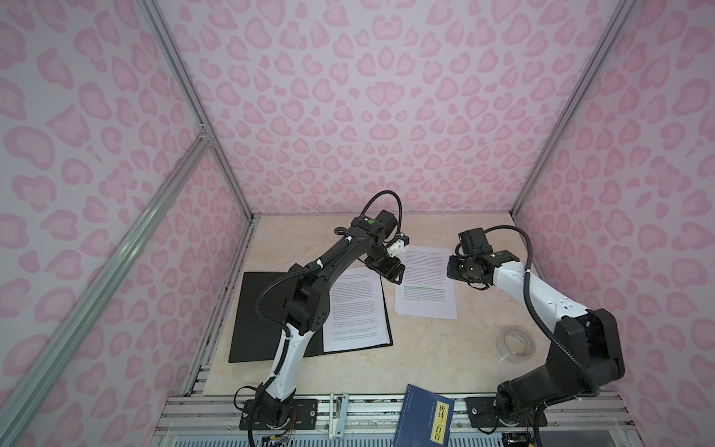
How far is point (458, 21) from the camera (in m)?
0.752
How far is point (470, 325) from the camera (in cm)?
91.4
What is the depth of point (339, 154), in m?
1.043
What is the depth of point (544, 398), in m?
0.552
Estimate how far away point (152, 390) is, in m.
0.721
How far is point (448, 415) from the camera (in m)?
0.726
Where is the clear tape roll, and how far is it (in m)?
(509, 348), 0.825 m
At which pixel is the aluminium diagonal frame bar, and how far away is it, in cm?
(85, 310), 51.9 cm
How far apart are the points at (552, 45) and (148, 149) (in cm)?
113.2
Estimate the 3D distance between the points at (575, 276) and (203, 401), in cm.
121.8
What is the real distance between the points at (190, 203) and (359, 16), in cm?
73.4
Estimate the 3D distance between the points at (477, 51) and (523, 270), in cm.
64.5
